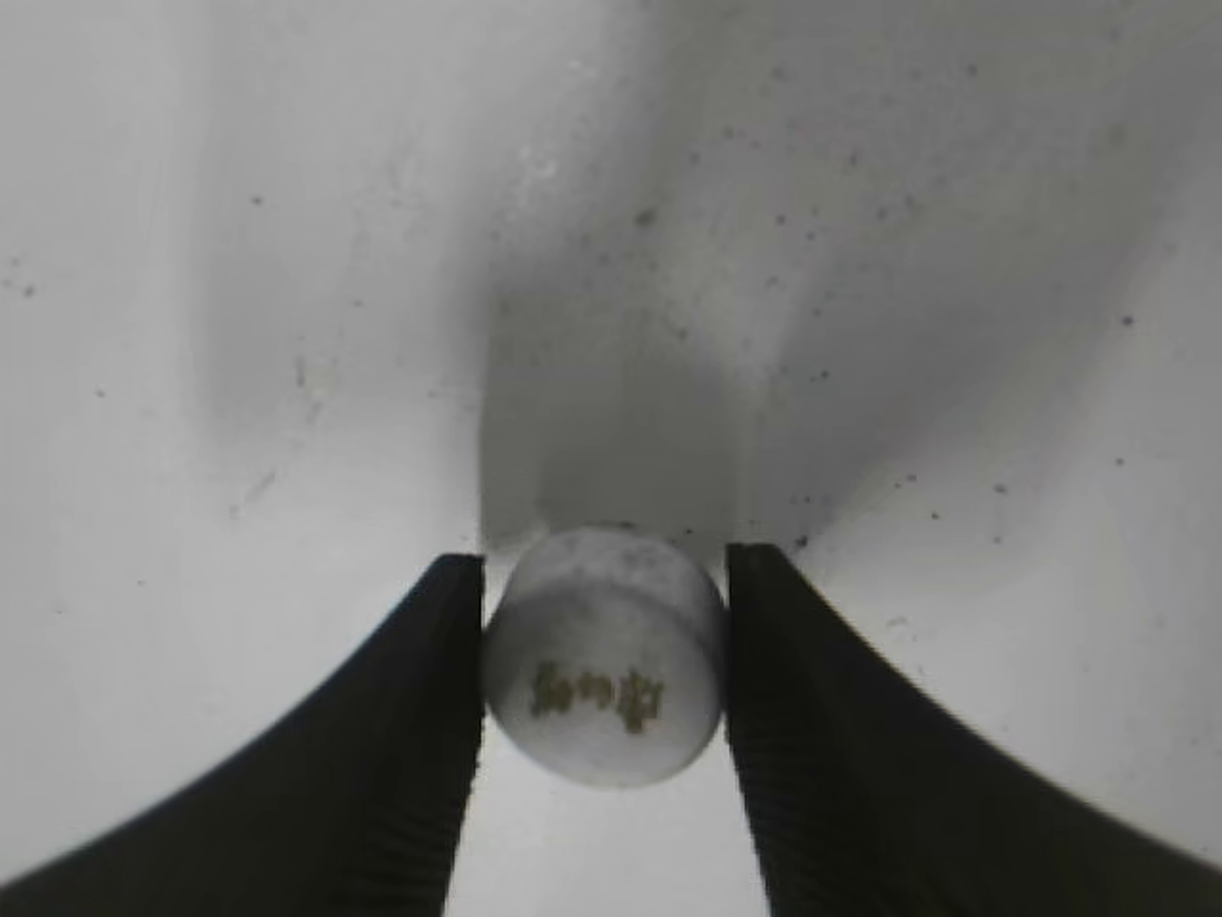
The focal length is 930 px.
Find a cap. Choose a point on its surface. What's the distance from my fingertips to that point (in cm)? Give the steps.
Where the fingertips would meet: pixel (606, 620), depth ≈ 12.1 cm
Cap: pixel (602, 654), depth ≈ 10.4 cm
Ahead = object depth − fingertip depth = 10.4 − 12.1 = -1.7 cm
Right of the fingertips ≈ 0.0 cm
Down from the fingertips ≈ 0.0 cm
Distance = √(ahead² + right² + down²) = √((-1.7)² + 0.0² + 0.0²) = 1.7 cm
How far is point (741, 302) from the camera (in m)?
0.109
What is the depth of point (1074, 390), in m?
0.108
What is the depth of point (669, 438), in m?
0.117
